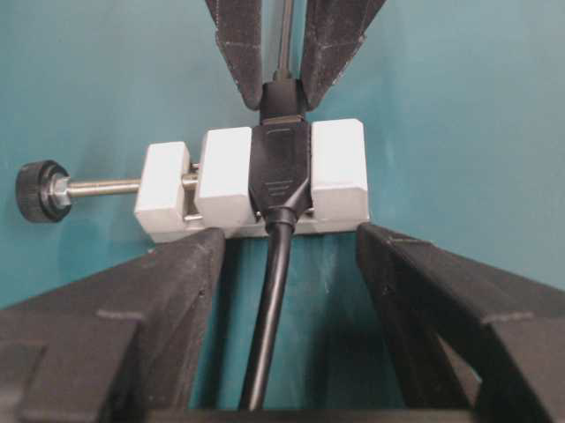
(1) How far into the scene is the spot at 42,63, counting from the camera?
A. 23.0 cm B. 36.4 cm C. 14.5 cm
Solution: A.
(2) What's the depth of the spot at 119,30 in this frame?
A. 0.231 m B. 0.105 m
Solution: A.
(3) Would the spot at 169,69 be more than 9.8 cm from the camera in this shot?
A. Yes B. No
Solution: A.
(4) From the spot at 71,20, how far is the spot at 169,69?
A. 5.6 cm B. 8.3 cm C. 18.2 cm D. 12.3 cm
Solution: A.
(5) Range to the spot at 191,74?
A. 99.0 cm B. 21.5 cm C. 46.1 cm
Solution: B.
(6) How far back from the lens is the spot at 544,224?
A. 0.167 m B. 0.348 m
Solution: A.
